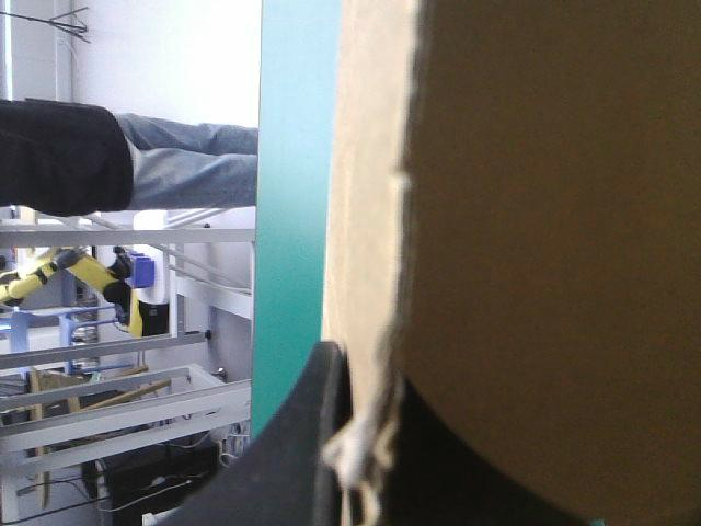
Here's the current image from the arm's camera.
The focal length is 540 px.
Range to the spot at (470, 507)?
6.0 cm
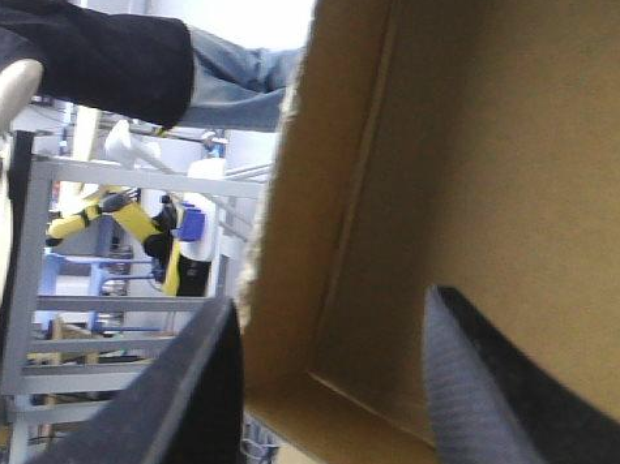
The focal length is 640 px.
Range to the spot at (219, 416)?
10.2 cm
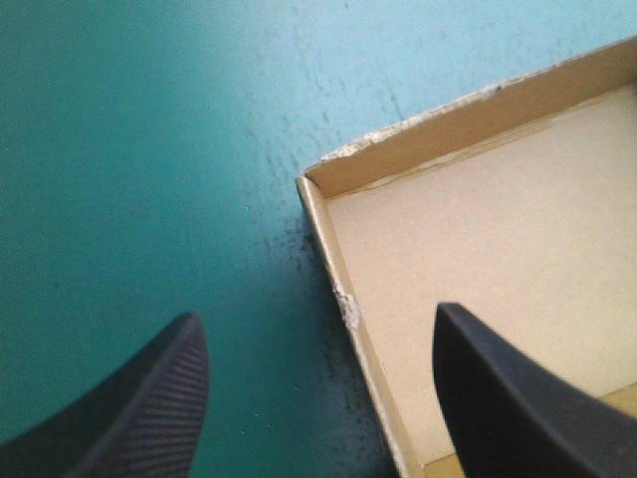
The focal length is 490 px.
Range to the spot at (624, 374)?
31.9 cm
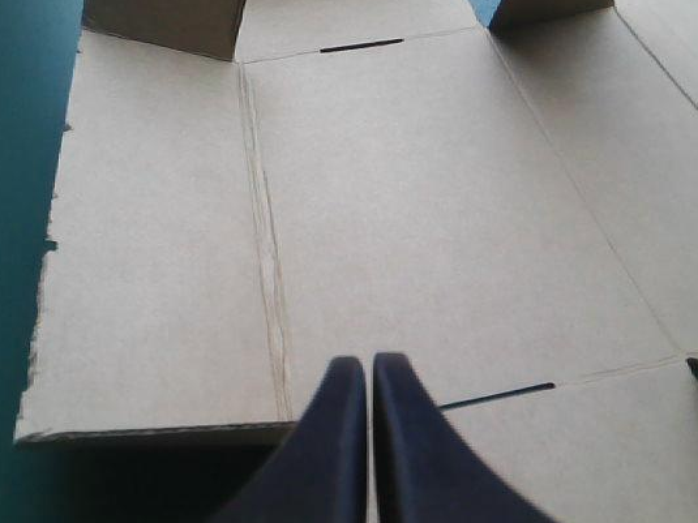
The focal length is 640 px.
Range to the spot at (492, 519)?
6.8 cm
